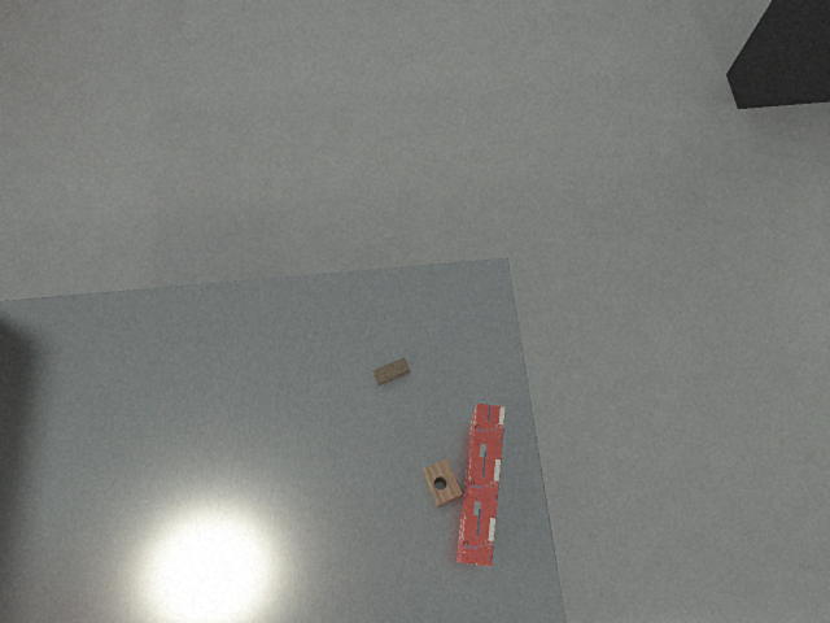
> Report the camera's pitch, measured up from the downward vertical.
22 degrees.
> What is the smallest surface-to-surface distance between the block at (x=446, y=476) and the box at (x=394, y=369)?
177 millimeters.
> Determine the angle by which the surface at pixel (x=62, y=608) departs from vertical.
90 degrees.
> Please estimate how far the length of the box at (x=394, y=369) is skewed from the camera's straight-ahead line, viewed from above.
68 degrees.
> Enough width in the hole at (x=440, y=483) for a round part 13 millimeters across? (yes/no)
Yes.
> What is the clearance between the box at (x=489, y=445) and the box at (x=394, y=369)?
143 millimeters.
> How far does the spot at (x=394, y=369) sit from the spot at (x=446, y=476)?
223 millimeters.
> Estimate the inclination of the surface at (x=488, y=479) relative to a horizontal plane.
0 degrees.
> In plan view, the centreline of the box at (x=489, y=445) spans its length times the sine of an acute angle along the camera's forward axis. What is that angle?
82 degrees.
